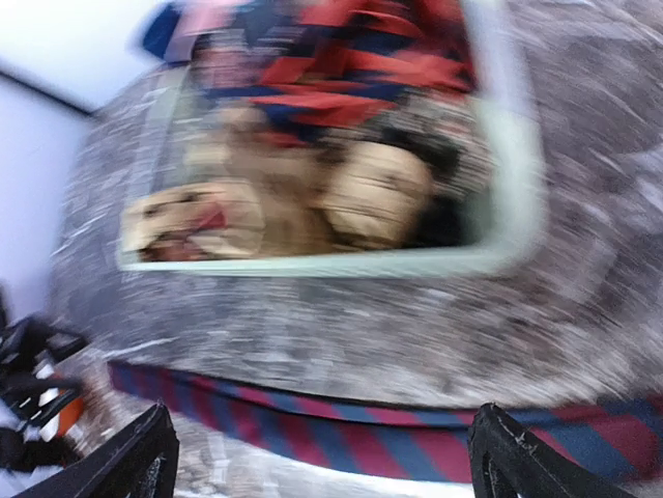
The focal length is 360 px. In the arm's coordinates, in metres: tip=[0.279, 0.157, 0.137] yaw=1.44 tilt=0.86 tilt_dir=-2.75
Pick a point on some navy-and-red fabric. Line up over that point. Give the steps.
Navy-and-red fabric: pixel (363, 51)
Where the gripper would land: (430, 381)
Offset right in the picture ≈ -0.002 m
Offset up in the picture ≈ 0.189 m
Picture right, in the arm's axes = (cos(yaw), sin(yaw)) = (cos(1.44), sin(1.44)) = (0.130, 0.991)
Picture up, in the arm's axes = (-sin(yaw), cos(yaw)) = (-0.991, 0.130)
Move = offset right × picture right + offset up × picture up = -0.002 × (0.130, 0.991) + 0.189 × (-0.991, 0.130) = (-0.188, 0.023) m
New position = tip + move = (0.279, 0.157) + (-0.188, 0.023) = (0.091, 0.180) m
Length of the move = √((-0.188)² + 0.023²) = 0.189 m
Lined up to begin with (within 0.02 m)? 0.189 ≥ 0.02, so no
